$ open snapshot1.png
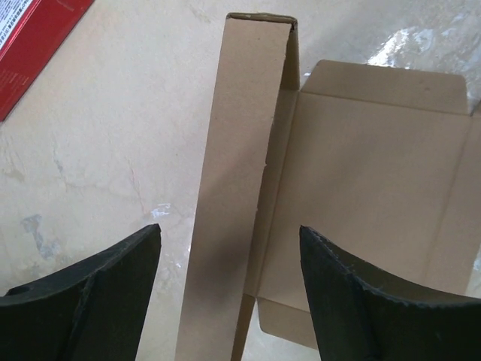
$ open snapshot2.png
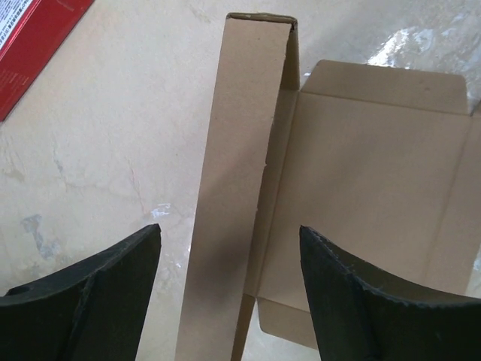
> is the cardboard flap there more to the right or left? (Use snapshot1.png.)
right
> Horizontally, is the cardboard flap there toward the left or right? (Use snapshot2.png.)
right
